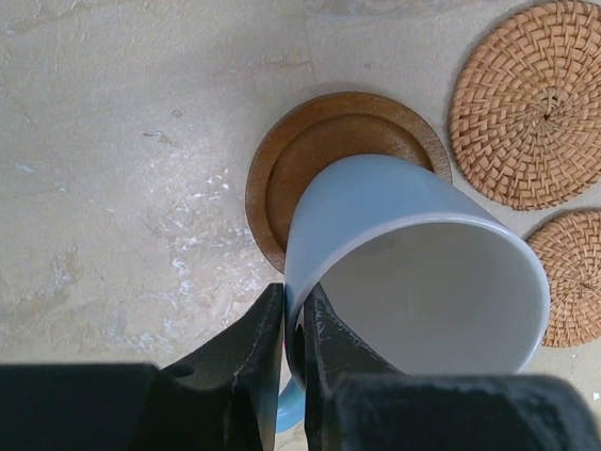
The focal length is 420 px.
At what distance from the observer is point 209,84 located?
7.91 inches

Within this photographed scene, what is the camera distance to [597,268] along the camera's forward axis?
251mm

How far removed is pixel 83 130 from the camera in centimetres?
20.5

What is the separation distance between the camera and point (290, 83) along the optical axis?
203 millimetres

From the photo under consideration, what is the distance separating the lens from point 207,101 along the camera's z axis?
20.4 centimetres

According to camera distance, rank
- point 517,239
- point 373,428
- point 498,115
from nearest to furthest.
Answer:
point 373,428 → point 517,239 → point 498,115

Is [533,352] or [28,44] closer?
[533,352]

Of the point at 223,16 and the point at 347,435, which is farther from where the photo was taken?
the point at 223,16

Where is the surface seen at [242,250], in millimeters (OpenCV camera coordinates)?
(-32, 14, 235)

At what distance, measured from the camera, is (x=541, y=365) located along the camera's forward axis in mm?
284

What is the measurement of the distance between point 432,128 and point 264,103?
8.8 centimetres

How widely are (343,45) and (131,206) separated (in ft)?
0.445

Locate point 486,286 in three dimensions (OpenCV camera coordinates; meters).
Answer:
(0.068, 0.022, 0.149)

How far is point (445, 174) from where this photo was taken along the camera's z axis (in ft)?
0.706

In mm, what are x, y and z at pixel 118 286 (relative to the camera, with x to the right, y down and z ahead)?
(-102, 34, 238)

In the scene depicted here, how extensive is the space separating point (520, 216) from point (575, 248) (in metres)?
0.042

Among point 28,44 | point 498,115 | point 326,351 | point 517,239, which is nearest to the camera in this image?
point 326,351

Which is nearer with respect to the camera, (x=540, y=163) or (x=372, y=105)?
(x=372, y=105)

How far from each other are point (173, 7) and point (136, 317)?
16.7cm

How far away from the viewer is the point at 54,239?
8.84 inches

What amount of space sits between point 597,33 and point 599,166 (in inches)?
2.80

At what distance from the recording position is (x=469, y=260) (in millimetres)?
158

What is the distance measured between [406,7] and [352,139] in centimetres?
6.7
